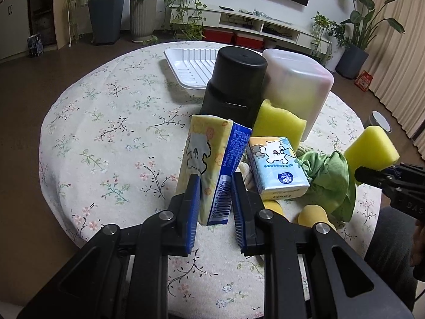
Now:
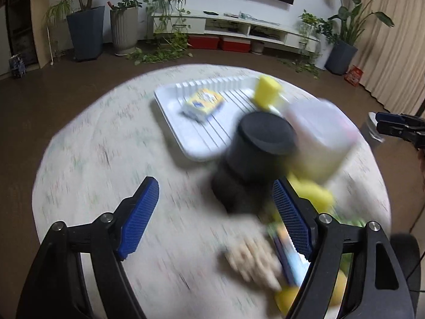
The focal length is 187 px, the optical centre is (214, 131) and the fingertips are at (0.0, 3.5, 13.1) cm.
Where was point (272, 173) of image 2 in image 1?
[247, 93]
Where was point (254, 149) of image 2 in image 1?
[229, 62]
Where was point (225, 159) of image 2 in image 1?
[210, 82]
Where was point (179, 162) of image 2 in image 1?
[176, 98]
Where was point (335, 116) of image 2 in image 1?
[311, 63]
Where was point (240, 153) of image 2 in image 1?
[219, 69]
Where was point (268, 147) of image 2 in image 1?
[243, 63]
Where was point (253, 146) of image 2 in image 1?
[228, 60]
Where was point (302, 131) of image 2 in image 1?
[276, 64]
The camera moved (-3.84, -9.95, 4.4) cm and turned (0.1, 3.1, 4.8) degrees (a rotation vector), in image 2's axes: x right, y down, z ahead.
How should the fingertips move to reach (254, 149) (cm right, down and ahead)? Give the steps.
Same point in image 1: (229, 62)
Lens distortion: small
Corrected for the turn = (229, 62) rotated by (-0.1, -3.1, -4.8) degrees = (213, 62)
Shift in y = 62 - 149 = -87 px
Pixels from centre = 62 - 131 = -69 px
Depth = (focal length × move down - pixels from centre × move ahead) / shift = (187 × (-9.95) - (-69) × 4.4) / (-87) = (-1860.65 - (-303.6)) / (-87) = -1557.05 / (-87) = 17.9 cm
Right of the camera = (x - centre x) × depth / focal length = (254 - 214) × 17.9 / 187 = 3.8 cm
Down from the camera = (y - centre y) × depth / focal length = (149 - 131) × 17.9 / 187 = 1.7 cm
From the fingertips = (right, down, depth) - fingertips = (3.8, 1.7, 17.9) - (0.0, 3.5, 13.1) = (3.8, -1.8, 4.8) cm
Between the fingers? no
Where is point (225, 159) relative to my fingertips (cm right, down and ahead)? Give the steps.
Same point in image 1: (210, 82)
Lens distortion: small
Corrected for the turn = (210, 82) rotated by (-0.1, -3.1, -4.8) degrees = (196, 83)
Shift in y = 83 - 159 = -76 px
Pixels from centre = 83 - 131 = -48 px
Depth = (focal length × move down - pixels from centre × move ahead) / shift = (187 × (-9.95) - (-48) × 4.4) / (-76) = (-1860.65 - (-211.2)) / (-76) = -1649.45 / (-76) = 21.7 cm
Right of the camera = (x - centre x) × depth / focal length = (225 - 214) × 21.7 / 187 = 1.3 cm
Down from the camera = (y - centre y) × depth / focal length = (159 - 131) × 21.7 / 187 = 3.2 cm
From the fingertips = (right, down, depth) - fingertips = (1.3, 3.2, 21.7) - (0.0, 3.5, 13.1) = (1.3, -0.3, 8.6) cm
Between the fingers? no
